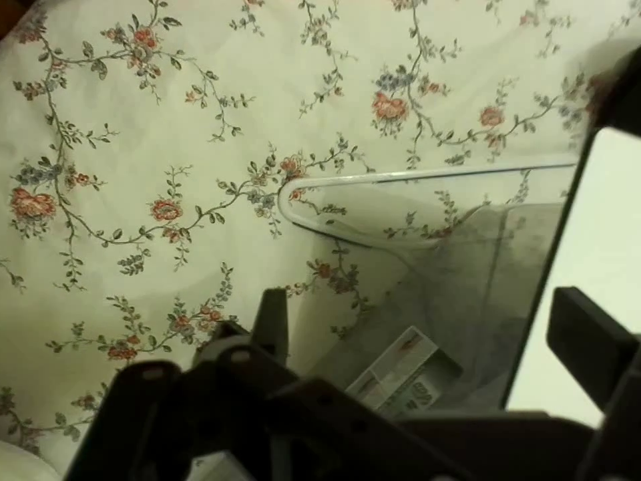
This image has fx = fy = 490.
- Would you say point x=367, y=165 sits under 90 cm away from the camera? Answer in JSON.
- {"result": true}
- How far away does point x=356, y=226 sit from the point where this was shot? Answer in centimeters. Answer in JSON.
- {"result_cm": 49.0}
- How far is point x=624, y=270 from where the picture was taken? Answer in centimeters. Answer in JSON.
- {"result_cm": 24.8}
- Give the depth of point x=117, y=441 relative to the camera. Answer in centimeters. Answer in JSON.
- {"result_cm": 8.8}
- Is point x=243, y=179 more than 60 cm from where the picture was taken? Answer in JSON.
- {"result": false}
